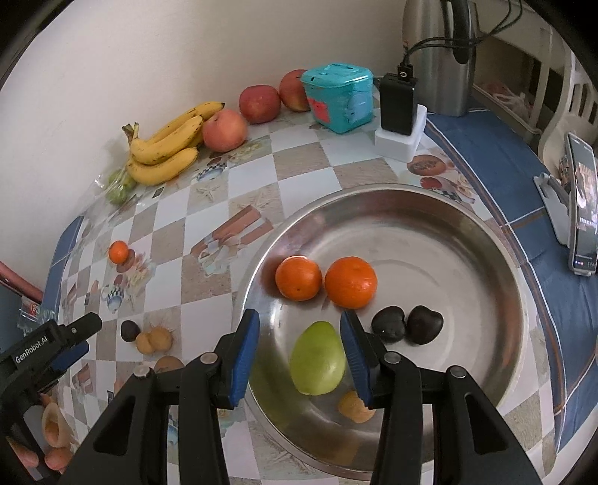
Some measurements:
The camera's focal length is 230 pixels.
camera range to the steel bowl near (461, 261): 167 millimeters
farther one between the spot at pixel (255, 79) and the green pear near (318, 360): The spot at pixel (255, 79)
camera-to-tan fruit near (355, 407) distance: 129 millimeters
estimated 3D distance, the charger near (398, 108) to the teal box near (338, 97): 82 millimeters
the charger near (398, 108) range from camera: 190 millimeters
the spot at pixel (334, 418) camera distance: 143 millimeters
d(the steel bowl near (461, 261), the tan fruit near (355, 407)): 150 millimeters
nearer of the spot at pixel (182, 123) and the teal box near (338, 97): The teal box near (338, 97)
